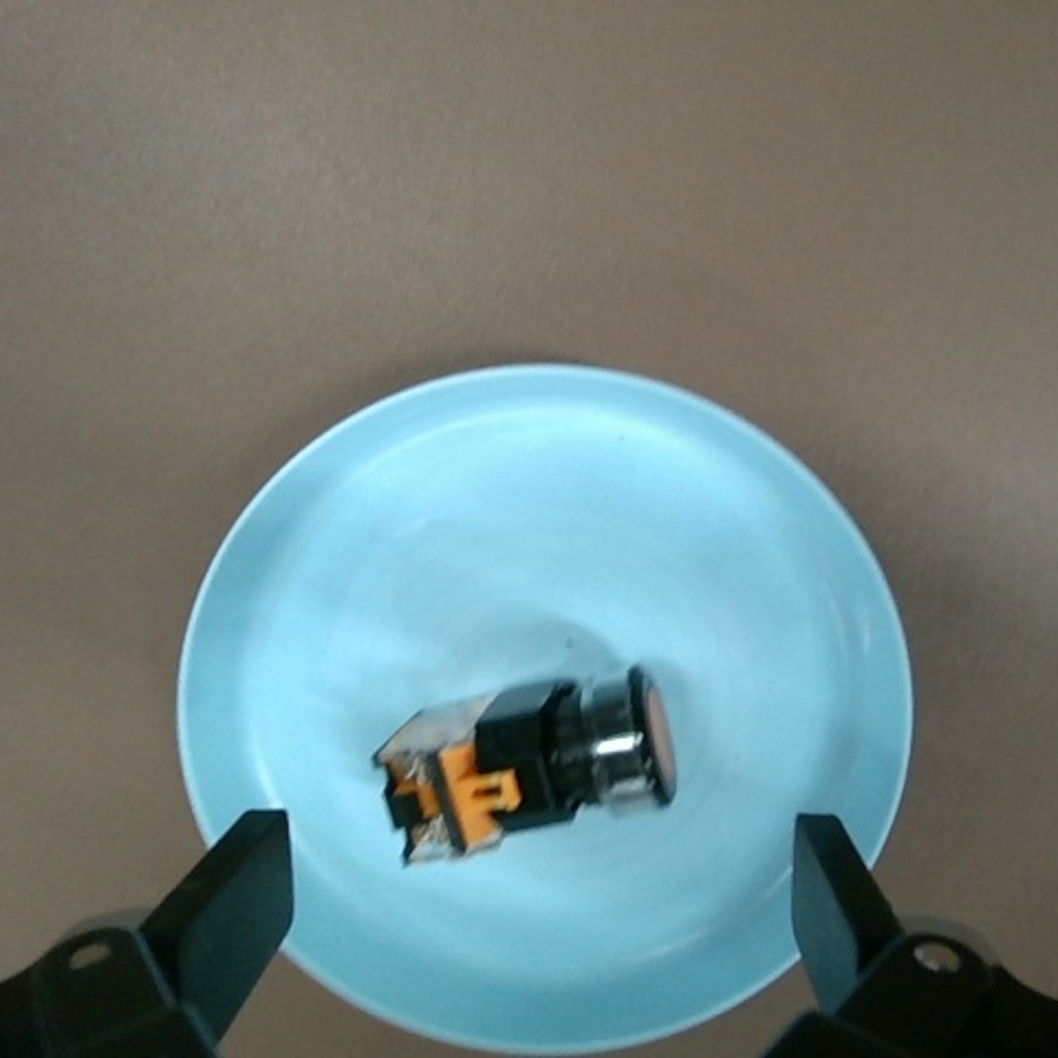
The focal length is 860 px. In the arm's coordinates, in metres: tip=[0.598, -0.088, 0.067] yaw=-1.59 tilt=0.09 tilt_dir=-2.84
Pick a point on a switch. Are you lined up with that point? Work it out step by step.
Switch: pixel (534, 759)
Going straight down, the gripper lands at: (546, 783)
Offset right in the picture ≈ -0.002 m
Offset up in the picture ≈ 0.007 m
Picture right, in the arm's axes = (cos(yaw), sin(yaw)) = (cos(-1.59), sin(-1.59)) = (-0.019, -1.000)
Picture up, in the arm's axes = (-sin(yaw), cos(yaw)) = (1.000, -0.019)
Move = offset right · picture right + offset up · picture up = -0.002 · (-0.019, -1.000) + 0.007 · (1.000, -0.019) = (0.007, 0.002) m
New position = tip + move = (0.598, -0.088) + (0.007, 0.002) = (0.605, -0.086) m
Distance to move = √(0.007² + 0.002²) = 0.007 m
Lined up (within 0.02 m)? 0.007 < 0.02, so yes
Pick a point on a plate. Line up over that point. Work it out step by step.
Plate: pixel (543, 510)
Going straight down, the gripper lands at: (546, 783)
Offset right in the picture ≈ 0.000 m
Offset up in the picture ≈ 0.059 m
Picture right, in the arm's axes = (cos(yaw), sin(yaw)) = (cos(-1.59), sin(-1.59)) = (-0.019, -1.000)
Picture up, in the arm's axes = (-sin(yaw), cos(yaw)) = (1.000, -0.019)
Move = offset right · picture right + offset up · picture up = 0.000 · (-0.019, -1.000) + 0.059 · (1.000, -0.019) = (0.059, -0.001) m
New position = tip + move = (0.598, -0.088) + (0.059, -0.001) = (0.657, -0.089) m
Distance to move = √(0.059² + (-0.001)²) = 0.059 m
Lined up already (within 0.02 m)? 0.059 ≥ 0.02, so no
